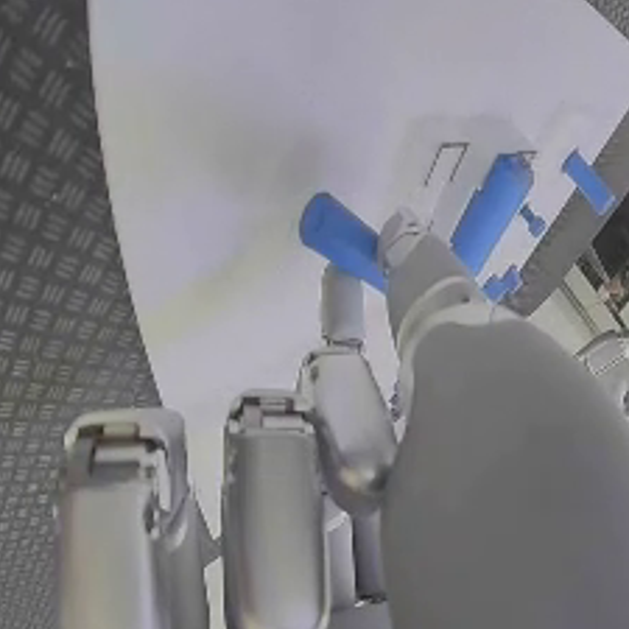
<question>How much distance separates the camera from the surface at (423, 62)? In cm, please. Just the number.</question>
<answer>12.1</answer>
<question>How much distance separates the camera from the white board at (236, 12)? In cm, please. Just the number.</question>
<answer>8.3</answer>
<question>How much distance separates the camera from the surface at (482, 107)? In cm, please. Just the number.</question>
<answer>15.3</answer>
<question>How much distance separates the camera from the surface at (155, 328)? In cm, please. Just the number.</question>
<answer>13.6</answer>
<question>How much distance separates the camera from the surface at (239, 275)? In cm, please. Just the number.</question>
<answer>14.4</answer>
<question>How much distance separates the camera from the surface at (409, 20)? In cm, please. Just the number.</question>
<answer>10.7</answer>
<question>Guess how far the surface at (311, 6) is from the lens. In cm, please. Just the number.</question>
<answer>9.1</answer>
